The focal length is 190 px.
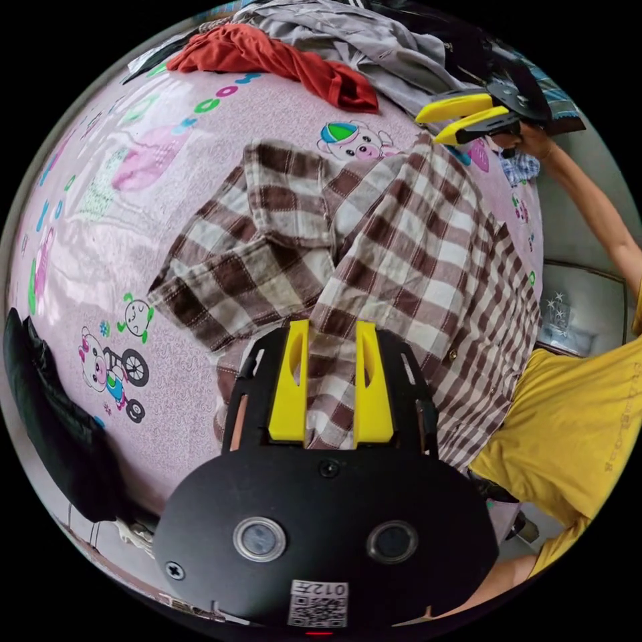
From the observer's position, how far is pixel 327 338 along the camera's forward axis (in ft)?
0.648

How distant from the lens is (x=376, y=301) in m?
0.210

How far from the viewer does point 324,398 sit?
0.211 meters

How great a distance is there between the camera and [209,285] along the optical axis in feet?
0.490

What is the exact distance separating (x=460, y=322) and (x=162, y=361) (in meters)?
0.436

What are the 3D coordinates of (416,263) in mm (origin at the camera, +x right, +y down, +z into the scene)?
(119, -79, 214)

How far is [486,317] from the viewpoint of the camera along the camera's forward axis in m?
0.280

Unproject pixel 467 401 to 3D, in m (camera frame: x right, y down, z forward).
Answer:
(0.286, 0.150, 0.287)

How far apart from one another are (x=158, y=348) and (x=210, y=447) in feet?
0.555

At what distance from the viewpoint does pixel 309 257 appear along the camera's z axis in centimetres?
18.6

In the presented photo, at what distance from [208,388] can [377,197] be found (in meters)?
0.316

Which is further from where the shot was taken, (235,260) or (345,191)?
(345,191)

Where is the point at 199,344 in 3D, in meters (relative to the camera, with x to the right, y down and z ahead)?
(-0.132, 0.020, 0.176)

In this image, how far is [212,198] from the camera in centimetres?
17.1

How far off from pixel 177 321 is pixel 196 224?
4.38 inches

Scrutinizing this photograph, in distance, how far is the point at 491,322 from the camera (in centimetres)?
28.6

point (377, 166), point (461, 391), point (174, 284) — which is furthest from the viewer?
point (461, 391)

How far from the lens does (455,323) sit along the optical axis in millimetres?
226

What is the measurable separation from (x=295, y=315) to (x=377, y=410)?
142 mm

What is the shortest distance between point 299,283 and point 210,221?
128 millimetres

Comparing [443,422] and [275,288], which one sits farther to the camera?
[443,422]

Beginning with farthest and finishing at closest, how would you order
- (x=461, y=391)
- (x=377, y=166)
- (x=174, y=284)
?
1. (x=461, y=391)
2. (x=377, y=166)
3. (x=174, y=284)
